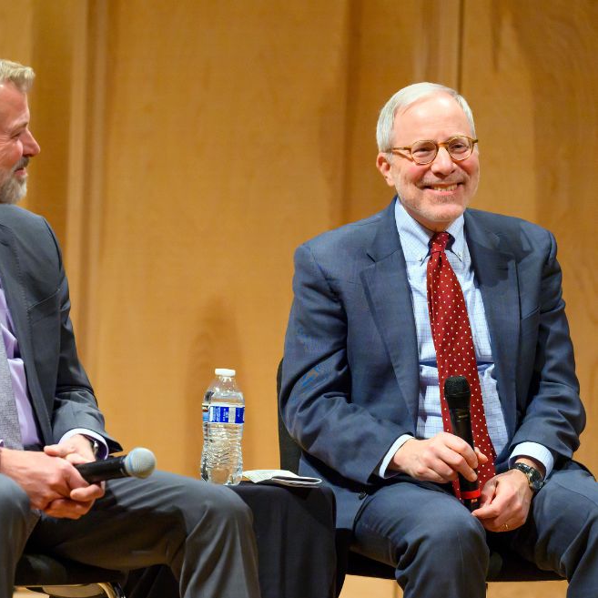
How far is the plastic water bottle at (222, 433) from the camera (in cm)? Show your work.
Opposite edges: (225, 368), (220, 484)
Real span: about 32.9 cm
Span in pixels = sqrt((225 - 220)^2 + (484 - 368)^2) = 116 px
Focal length: about 2120 px
Distance = focal length * real span / span in pixels = 2120 * 32.9 / 116 = 601.3 cm
